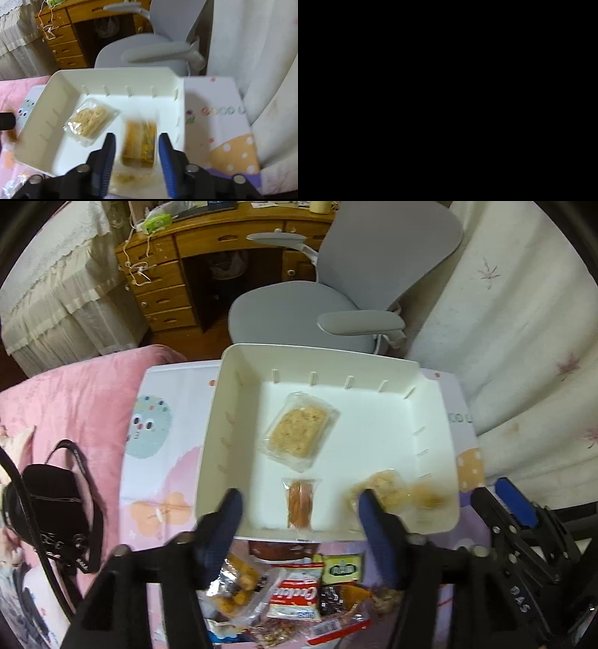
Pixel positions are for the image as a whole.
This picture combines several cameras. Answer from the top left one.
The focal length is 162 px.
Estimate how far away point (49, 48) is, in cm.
138.0
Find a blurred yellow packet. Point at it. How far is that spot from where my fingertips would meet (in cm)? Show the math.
Where the fingertips would meet: pixel (138, 139), depth ~ 12.9 cm
Blurred yellow packet: pixel (140, 142), depth ~ 11.3 cm
Ahead = object depth - fingertip depth = 11.3 - 12.9 = -1.6 cm
Right of the fingertips ~ 0.1 cm
Down from the fingertips ~ -0.3 cm
Distance = sqrt(ahead**2 + right**2 + down**2) = sqrt((-1.6)**2 + 0.1**2 + (-0.3)**2) = 1.6 cm
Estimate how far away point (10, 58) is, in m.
1.241
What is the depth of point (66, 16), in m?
1.058
